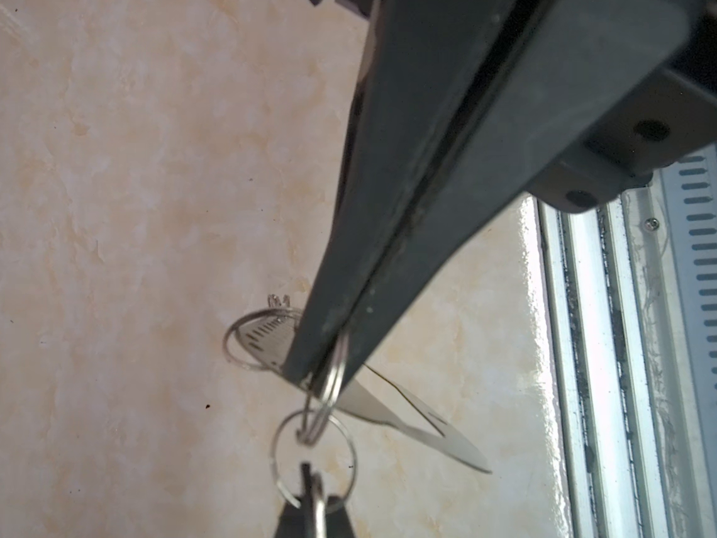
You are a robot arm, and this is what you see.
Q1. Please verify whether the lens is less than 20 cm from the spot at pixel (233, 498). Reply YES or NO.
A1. NO

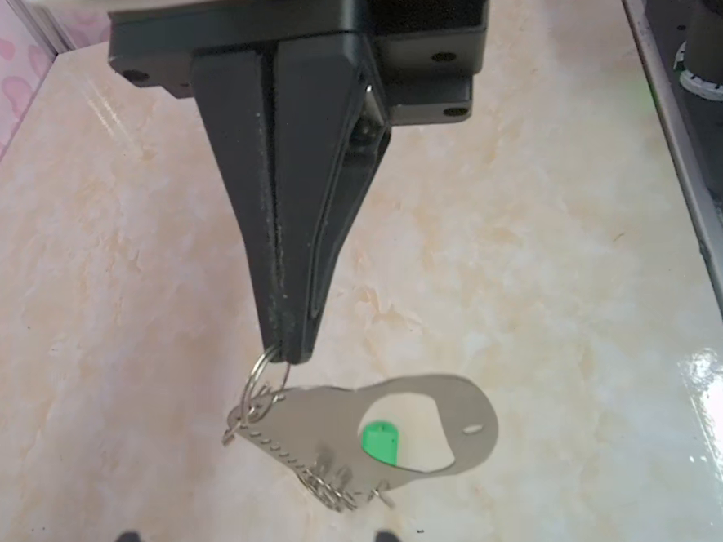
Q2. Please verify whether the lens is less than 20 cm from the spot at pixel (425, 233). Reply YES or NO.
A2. NO

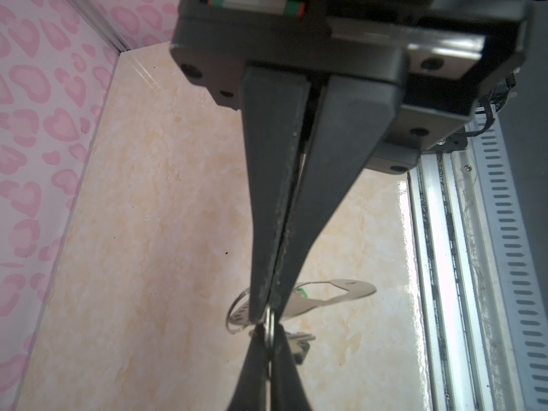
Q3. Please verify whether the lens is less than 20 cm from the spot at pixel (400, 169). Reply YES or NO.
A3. YES

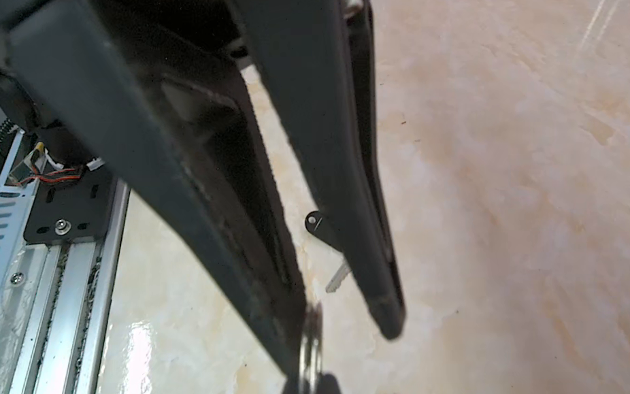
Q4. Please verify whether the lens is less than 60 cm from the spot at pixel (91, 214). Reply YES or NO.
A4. YES

